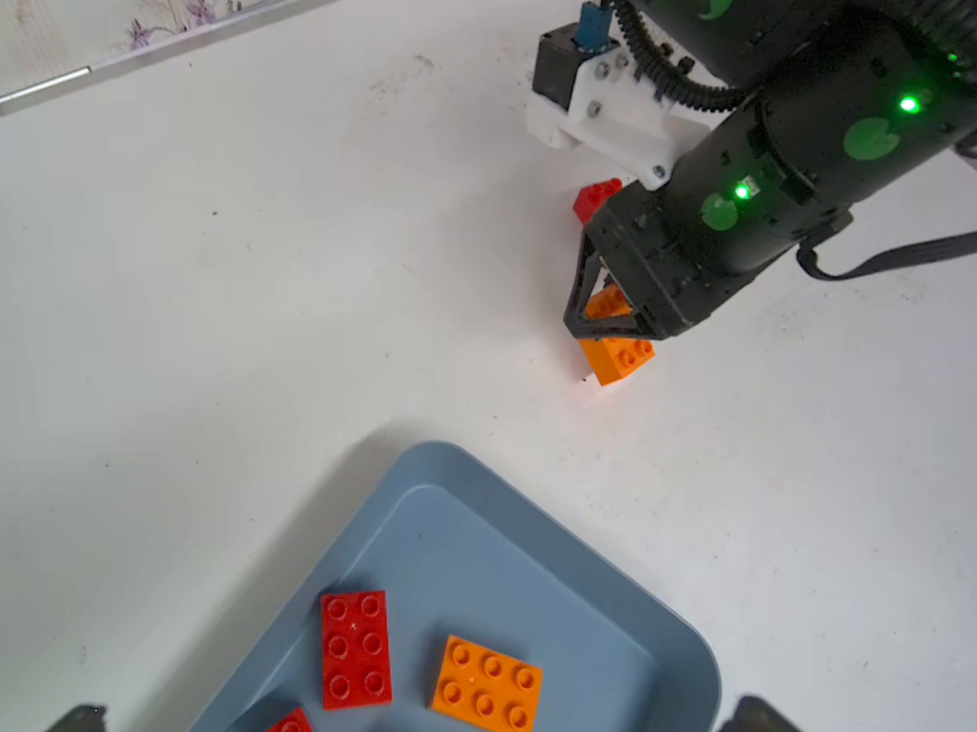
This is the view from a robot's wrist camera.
**What's the sideways direction that gets the gripper clear of the grey-blue tray located at (482, 571)?**
left

**Which way — right or left — should the gripper move to back off from the orange brick located at (489, 685)?**
left

**Regarding the picture, is the orange brick located at (489, 685) down or up from the grey-blue tray located at (482, 571)?**
down

**Looking at this image, if the gripper moves 9 centimeters forward, will the fingertips travel beyond the grey-blue tray located at (482, 571)? Reply YES or NO.**
NO

